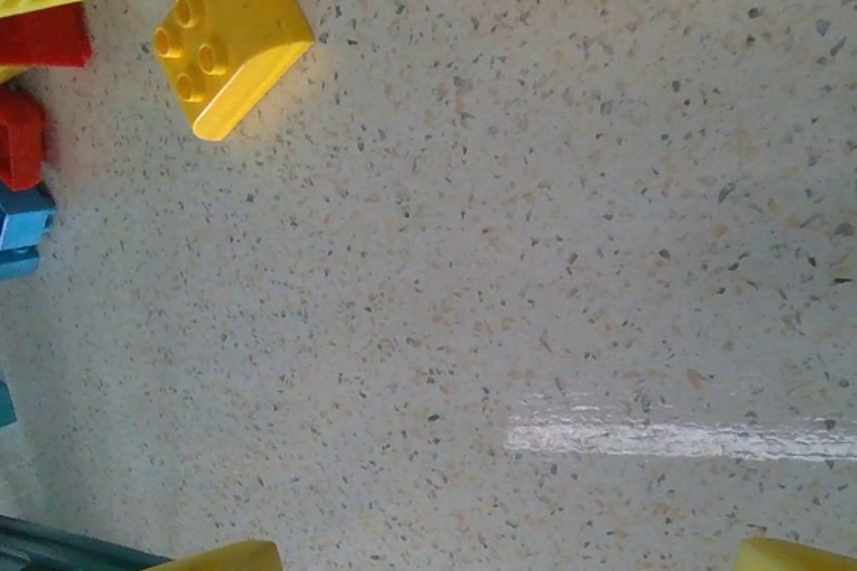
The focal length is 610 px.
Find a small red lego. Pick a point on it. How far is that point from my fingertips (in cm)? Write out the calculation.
Where the fingertips would meet: at (506, 570), depth ≈ 9.3 cm
Small red lego: at (13, 143), depth ≈ 27.3 cm
Ahead = object depth - fingertip depth = 27.3 - 9.3 = 18.0 cm
Right of the fingertips ≈ -22.1 cm
Down from the fingertips ≈ -12.5 cm
Total distance = √(ahead² + right² + down²) = √(18.0² + (-22.1)² + (-12.5)²) = 31.1 cm
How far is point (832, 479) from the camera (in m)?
0.154
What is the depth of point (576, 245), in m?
0.170
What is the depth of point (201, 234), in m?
0.256
